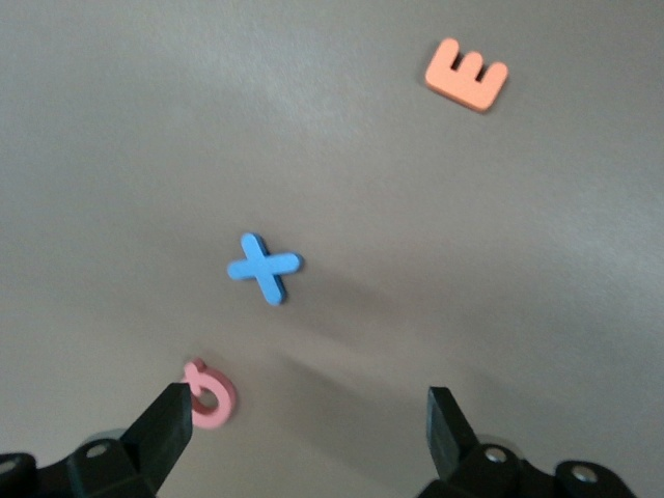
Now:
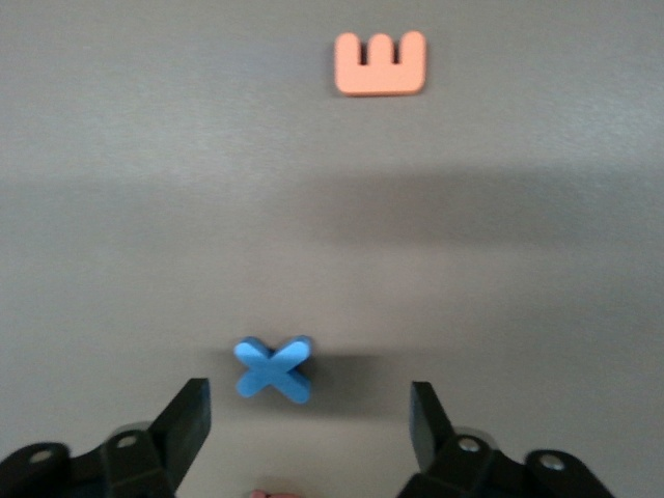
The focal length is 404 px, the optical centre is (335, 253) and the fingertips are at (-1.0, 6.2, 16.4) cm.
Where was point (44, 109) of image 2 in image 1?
out of view
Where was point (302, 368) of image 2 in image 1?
[285, 277]
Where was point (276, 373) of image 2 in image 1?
[265, 271]
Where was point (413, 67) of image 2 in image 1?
[488, 91]
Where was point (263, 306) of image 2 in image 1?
[279, 215]
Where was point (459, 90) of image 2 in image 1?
[514, 125]
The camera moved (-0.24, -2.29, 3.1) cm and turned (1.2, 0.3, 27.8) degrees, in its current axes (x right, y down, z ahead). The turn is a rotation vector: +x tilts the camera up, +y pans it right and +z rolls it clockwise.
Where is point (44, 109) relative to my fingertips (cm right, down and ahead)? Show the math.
Same point in image 1: out of view, so can't triangulate
Depth ≈ 16.4 cm
Right of the camera ≈ -12.0 cm
Down from the camera ≈ -5.9 cm
Offset = (right, down, depth) - fingertips = (-12.0, -5.9, 16.4) - (-1.0, 6.2, 16.4) = (-11.0, -12.1, 0.0) cm
If I closed now, would that point be between the fingertips? no
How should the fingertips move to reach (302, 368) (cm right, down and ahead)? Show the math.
Same point in image 1: (285, 277)
Lens distortion: small
Without the rotation = (285, 277) rotated by (-1.2, -0.3, -27.8) degrees = (302, 306)
Shift in y = 306 - 368 = -62 px
Pixels from centre = 306 - 253 = 53 px
Depth = (focal length × move down - pixels from centre × move ahead) / shift = (404 × (-2.29) - 53 × 3.1) / (-62) = (-925.16 - 164.3) / (-62) = -1089.46 / (-62) = 17.6 cm
Right of the camera = (x - centre x) × depth / focal length = (302 - 335) × 17.6 / 404 = -1.4 cm
Down from the camera = (y - centre y) × depth / focal length = (368 - 253) × 17.6 / 404 = 5.0 cm
Offset = (right, down, depth) - fingertips = (-1.4, 5.0, 17.6) - (-1.0, 6.2, 16.4) = (-0.4, -1.2, 1.2) cm
If I closed now, would that point be between the fingertips? maybe
